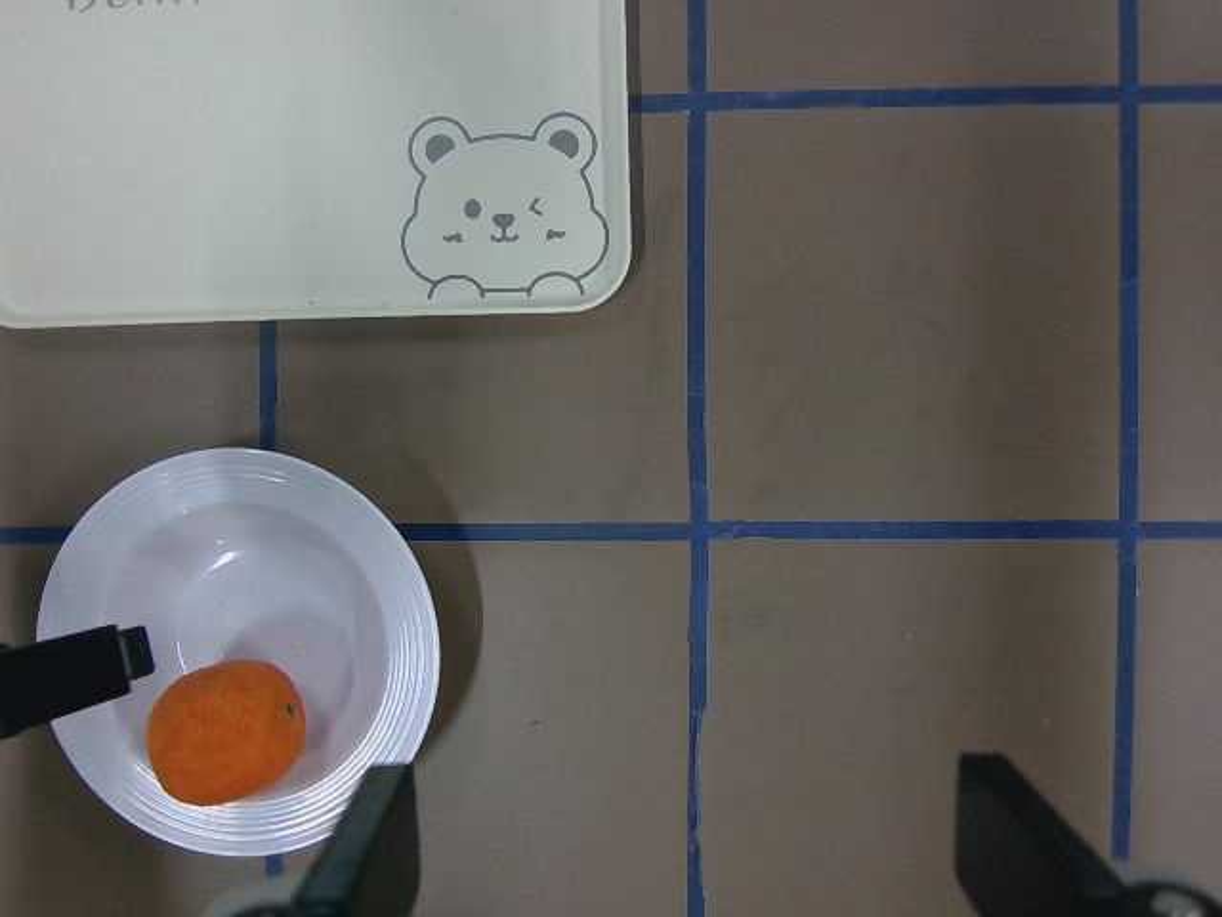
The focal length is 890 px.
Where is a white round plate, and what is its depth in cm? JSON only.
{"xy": [239, 553], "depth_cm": 50.0}
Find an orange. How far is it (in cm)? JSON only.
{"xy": [226, 726], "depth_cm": 44.3}
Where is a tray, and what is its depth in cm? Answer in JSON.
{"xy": [218, 161], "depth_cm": 50.1}
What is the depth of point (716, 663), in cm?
50.1
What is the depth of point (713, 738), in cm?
50.2
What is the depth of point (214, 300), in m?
0.503
